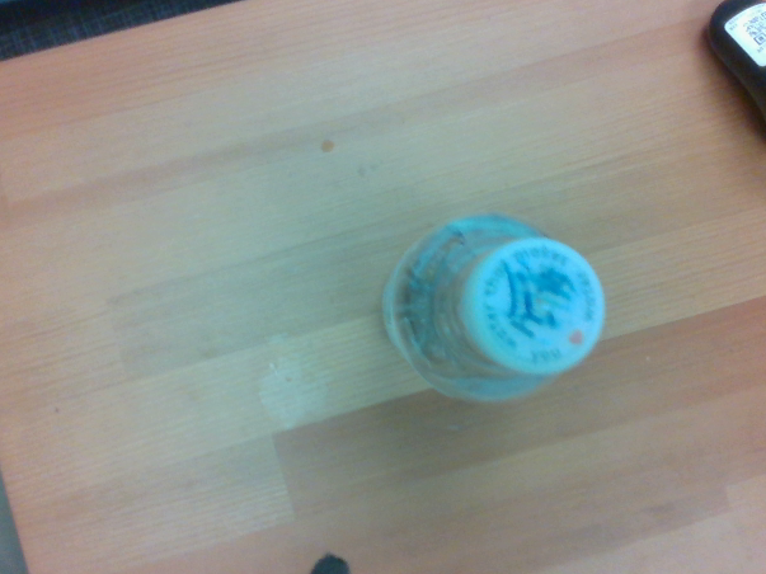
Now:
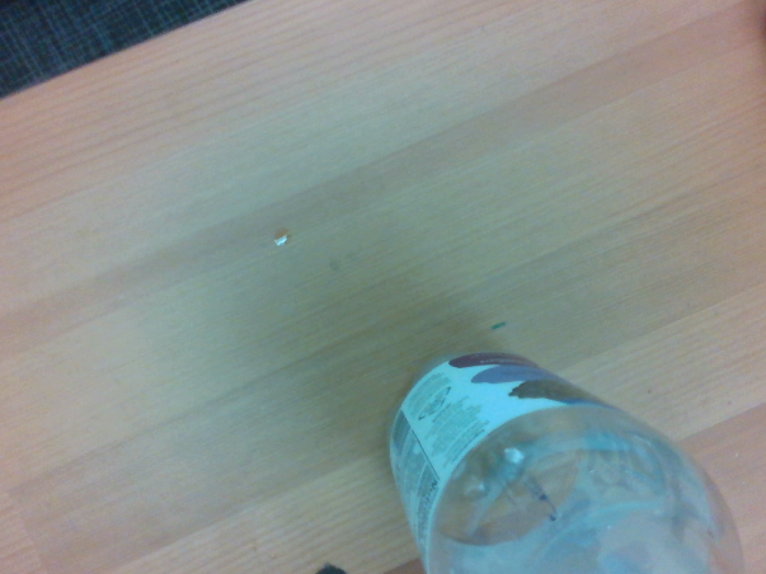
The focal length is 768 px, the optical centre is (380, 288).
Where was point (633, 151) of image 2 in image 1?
[590, 119]
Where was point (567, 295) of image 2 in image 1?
[530, 217]
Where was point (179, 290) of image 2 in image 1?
[248, 174]
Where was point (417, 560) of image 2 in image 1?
[394, 399]
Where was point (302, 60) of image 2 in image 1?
[358, 24]
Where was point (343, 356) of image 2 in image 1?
[359, 239]
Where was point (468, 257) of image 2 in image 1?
[459, 179]
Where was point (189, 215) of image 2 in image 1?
[263, 122]
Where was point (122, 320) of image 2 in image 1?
[205, 190]
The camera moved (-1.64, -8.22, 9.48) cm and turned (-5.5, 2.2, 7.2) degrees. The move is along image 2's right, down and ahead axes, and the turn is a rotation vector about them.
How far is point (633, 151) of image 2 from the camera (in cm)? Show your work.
Same point in image 1: (590, 119)
Lens distortion: small
Without the rotation = (590, 119) rotated by (5.5, -2.2, -7.2) degrees = (536, 18)
Parallax in y = 18 − 151 = -133 px
Pixels from centre = 18 − 288 = -270 px
Depth = (focal length × move down − pixels from centre × move ahead) / parallax = (768 × (-8.22) − (-270) × 9.48) / (-133) = (-6312.96 − (-2559.6)) / (-133) = -3753.36 / (-133) = 28.2 cm
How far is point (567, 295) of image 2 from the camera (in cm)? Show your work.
Same point in image 1: (530, 217)
Lens distortion: small
Without the rotation = (530, 217) rotated by (5.5, -2.2, -7.2) degrees = (487, 126)
Parallax in y = 126 − 295 = -169 px
Pixels from centre = 126 − 288 = -162 px
Depth = (focal length × move down − pixels from centre × move ahead) / parallax = (768 × (-8.22) − (-162) × 9.48) / (-169) = (-6312.96 − (-1535.76)) / (-169) = -4777.2 / (-169) = 28.3 cm
